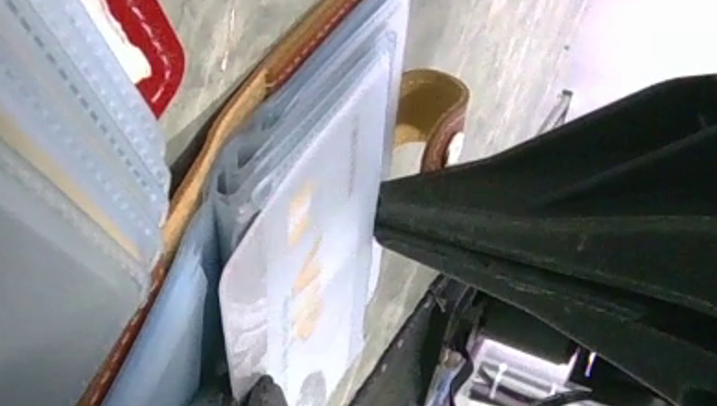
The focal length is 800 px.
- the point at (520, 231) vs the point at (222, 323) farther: The point at (520, 231).
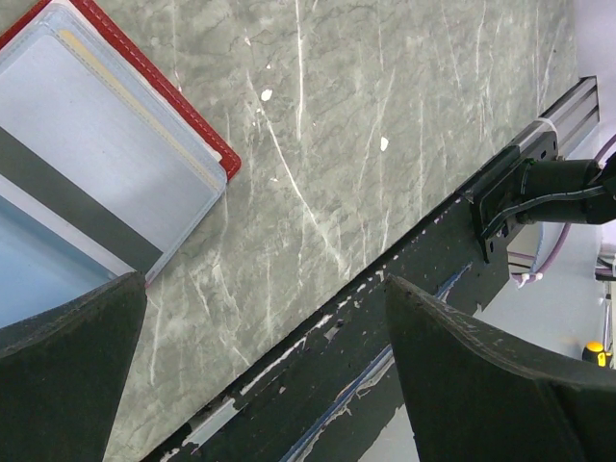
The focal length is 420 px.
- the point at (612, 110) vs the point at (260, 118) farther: The point at (612, 110).
